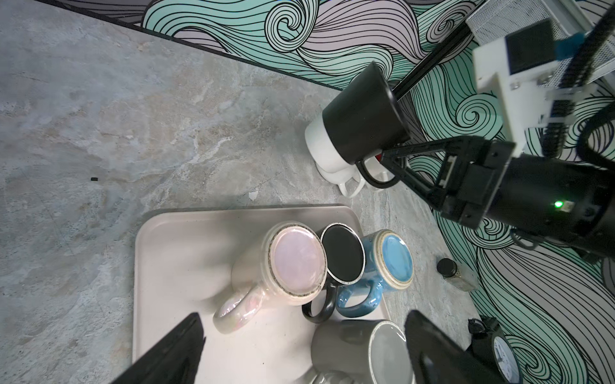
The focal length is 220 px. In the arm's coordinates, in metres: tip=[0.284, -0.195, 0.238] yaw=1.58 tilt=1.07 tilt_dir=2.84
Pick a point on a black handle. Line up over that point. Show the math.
Black handle: pixel (321, 317)
Going straight down, the gripper lands at: (225, 323)
Gap right in the image ≈ 0.122 m
Gap up in the image ≈ 0.007 m
Image right, in the arm's axes = (cos(yaw), sin(yaw)) = (cos(1.58), sin(1.58)) = (-0.009, 1.000)
Image up, in the arm's axes = (-sin(yaw), cos(yaw)) = (-1.000, -0.009)
Move = gap right × image right + gap up × image up = 0.122 × (-0.009, 1.000) + 0.007 × (-1.000, -0.009) = (-0.008, 0.122) m
Target = tip + move = (0.284, -0.195) + (-0.008, 0.122) = (0.276, -0.073) m
Distance to move = √((-0.008)² + 0.122²) = 0.122 m
Lined up already (within 0.02 m)? 0.122 ≥ 0.02, so no
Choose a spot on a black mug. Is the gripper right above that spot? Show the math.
Black mug: pixel (342, 244)
Going straight down, the gripper lands at: (225, 323)
Gap right in the image ≈ 0.142 m
Gap up in the image ≈ 0.093 m
Image right, in the arm's axes = (cos(yaw), sin(yaw)) = (cos(1.58), sin(1.58)) = (-0.009, 1.000)
Image up, in the arm's axes = (-sin(yaw), cos(yaw)) = (-1.000, -0.009)
Move = gap right × image right + gap up × image up = 0.142 × (-0.009, 1.000) + 0.093 × (-1.000, -0.009) = (-0.094, 0.141) m
Target = tip + move = (0.284, -0.195) + (-0.094, 0.141) = (0.190, -0.054) m
Distance to move = √((-0.094)² + 0.141²) = 0.169 m
Lined up (within 0.02 m)? 0.169 ≥ 0.02, so no
